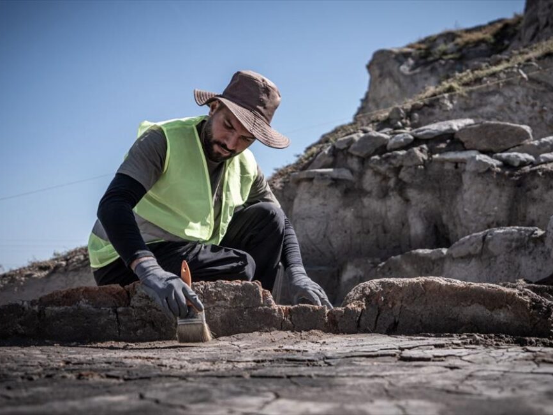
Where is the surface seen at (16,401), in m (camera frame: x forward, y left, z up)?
(1.35, 0.61, -0.45)

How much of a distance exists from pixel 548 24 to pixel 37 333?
47.6ft

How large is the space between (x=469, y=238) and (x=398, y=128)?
3097 millimetres

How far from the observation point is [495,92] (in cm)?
863

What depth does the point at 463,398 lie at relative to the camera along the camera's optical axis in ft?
4.43

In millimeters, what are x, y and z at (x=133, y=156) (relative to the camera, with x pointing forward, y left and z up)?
(3071, 766, 276)

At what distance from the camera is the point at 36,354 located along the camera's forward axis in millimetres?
2211

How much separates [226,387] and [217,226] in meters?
2.16

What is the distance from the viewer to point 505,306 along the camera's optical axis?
251 centimetres

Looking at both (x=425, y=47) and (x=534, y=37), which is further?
(x=425, y=47)

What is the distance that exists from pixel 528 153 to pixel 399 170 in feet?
4.83

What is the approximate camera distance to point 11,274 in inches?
369

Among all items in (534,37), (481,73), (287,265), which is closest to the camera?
(287,265)

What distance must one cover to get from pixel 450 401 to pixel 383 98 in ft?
52.7

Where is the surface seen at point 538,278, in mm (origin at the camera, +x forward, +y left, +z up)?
(4440, -2052, -558)

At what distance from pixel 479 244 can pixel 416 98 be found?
4.44m

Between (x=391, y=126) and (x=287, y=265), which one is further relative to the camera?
(x=391, y=126)

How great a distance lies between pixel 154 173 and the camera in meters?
3.13

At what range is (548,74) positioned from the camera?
28.7 feet

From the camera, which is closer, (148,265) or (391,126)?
(148,265)

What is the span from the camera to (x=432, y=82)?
50.7ft

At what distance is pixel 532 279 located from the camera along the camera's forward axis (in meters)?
4.44

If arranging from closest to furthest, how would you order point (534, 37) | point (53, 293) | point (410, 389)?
point (410, 389) → point (53, 293) → point (534, 37)
